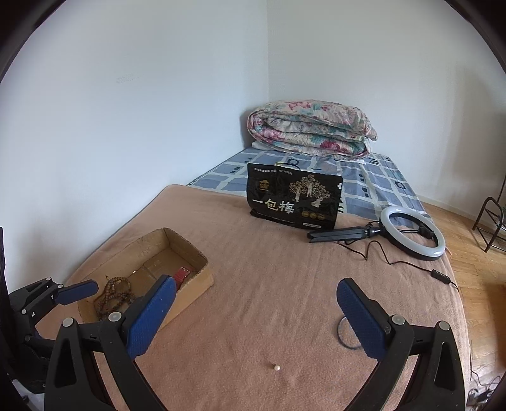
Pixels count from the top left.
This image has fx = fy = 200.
The longest side of the black snack bag is approximately twenty-three centimetres.
In camera coordinates, the black snack bag has a depth of forty-seven centimetres.
The cardboard box has a depth from the camera of forty-two centimetres.
